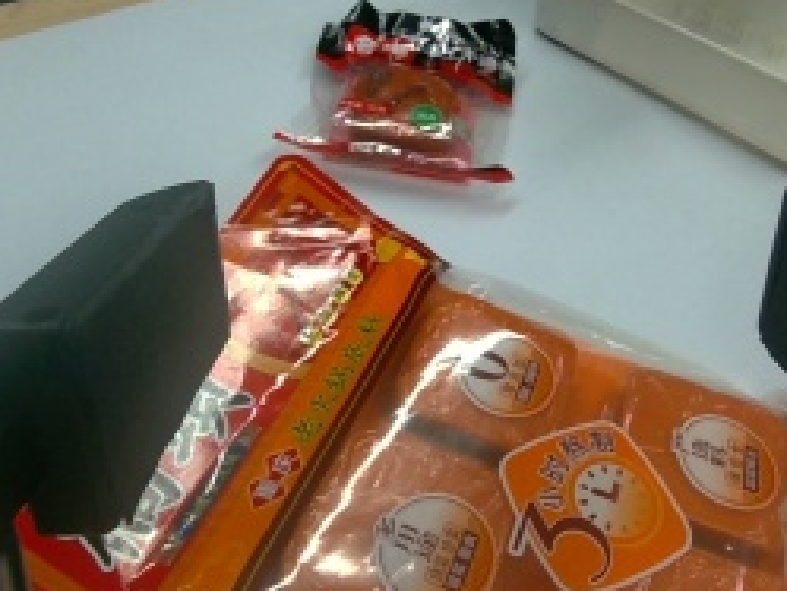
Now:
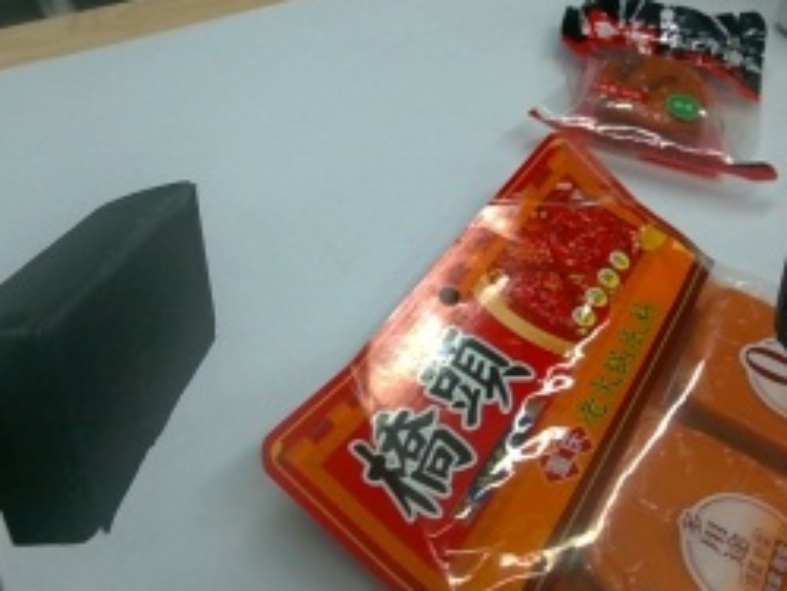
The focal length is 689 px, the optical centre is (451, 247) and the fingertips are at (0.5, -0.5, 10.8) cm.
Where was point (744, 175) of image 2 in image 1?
[486, 178]
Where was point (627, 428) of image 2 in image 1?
[336, 442]
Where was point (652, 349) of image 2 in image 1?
[371, 360]
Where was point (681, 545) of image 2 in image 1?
[373, 550]
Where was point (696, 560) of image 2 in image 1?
[386, 563]
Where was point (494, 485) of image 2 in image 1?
[199, 518]
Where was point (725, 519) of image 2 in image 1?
[418, 519]
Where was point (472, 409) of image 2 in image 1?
[185, 444]
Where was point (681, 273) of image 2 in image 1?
[409, 282]
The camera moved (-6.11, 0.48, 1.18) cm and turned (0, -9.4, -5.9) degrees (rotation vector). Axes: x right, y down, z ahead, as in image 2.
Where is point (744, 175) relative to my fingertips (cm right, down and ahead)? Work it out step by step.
Match in image 1: (486, 178)
Lens distortion: small
With the camera's turn undone = (486, 178) rotated by (0, 9.4, 5.9) degrees = (608, 186)
Parallax in x = 608 − 744 = -136 px
Pixels from centre = 608 − 451 = 157 px
Depth = (focal length × move right − pixels from centre × move ahead) ÷ parallax = (689 × (-6.11) − 157 × 1.18) ÷ (-136) = (-4209.79 − 185.26) ÷ (-136) = -4395.05 ÷ (-136) = 32.3 cm
Right of the camera = (x − centre x) × depth ÷ focal length = (744 − 451) × 32.3 ÷ 689 = 13.7 cm
Down from the camera = (y − centre y) × depth ÷ focal length = (175 − 247) × 32.3 ÷ 689 = -3.4 cm
From the fingertips = (right, down, depth) − fingertips = (13.7, -3.4, 32.3) − (0.5, -0.5, 10.8) = (13.2, -2.9, 21.5) cm
Would the fingertips close on that exact spot? no
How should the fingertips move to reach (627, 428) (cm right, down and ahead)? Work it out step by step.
Match in image 1: (336, 442)
Lens distortion: small
With the camera's turn undone = (336, 442) rotated by (0, 9.4, 5.9) degrees = (431, 432)
Parallax in x = 431 − 627 = -196 px
Pixels from centre = 431 − 451 = -20 px
Depth = (focal length × move right − pixels from centre × move ahead) ÷ parallax = (689 × (-6.11) − (-20) × 1.18) ÷ (-196) = (-4209.79 − (-23.6)) ÷ (-196) = -4186.19 ÷ (-196) = 21.4 cm
Right of the camera = (x − centre x) × depth ÷ focal length = (627 − 451) × 21.4 ÷ 689 = 5.5 cm
Down from the camera = (y − centre y) × depth ÷ focal length = (428 − 247) × 21.4 ÷ 689 = 5.6 cm
From the fingertips = (right, down, depth) − fingertips = (5.5, 5.6, 21.4) − (0.5, -0.5, 10.8) = (5.0, 6.1, 10.6) cm
Would the fingertips close on that exact spot? no
